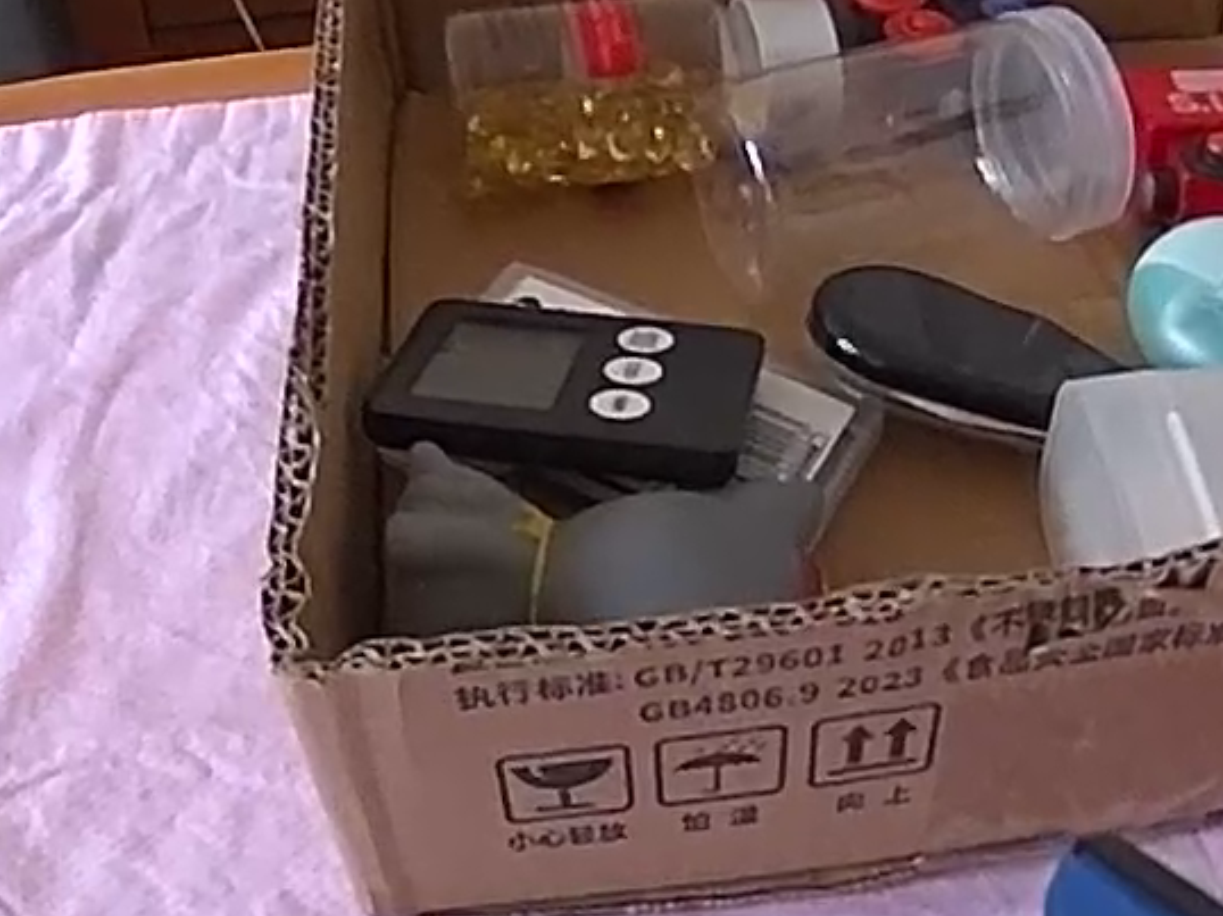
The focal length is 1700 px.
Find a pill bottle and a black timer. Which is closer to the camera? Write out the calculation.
Pill bottle: pixel (585, 85), depth ≈ 37.9 cm
Black timer: pixel (567, 392), depth ≈ 30.9 cm
Depths: 30.9 < 37.9
Answer: black timer
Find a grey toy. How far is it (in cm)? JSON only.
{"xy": [585, 542], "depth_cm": 27.7}
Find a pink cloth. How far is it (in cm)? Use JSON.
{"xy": [17, 514], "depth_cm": 36.9}
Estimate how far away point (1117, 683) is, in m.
0.251
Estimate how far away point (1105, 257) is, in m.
0.378
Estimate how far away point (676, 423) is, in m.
0.300
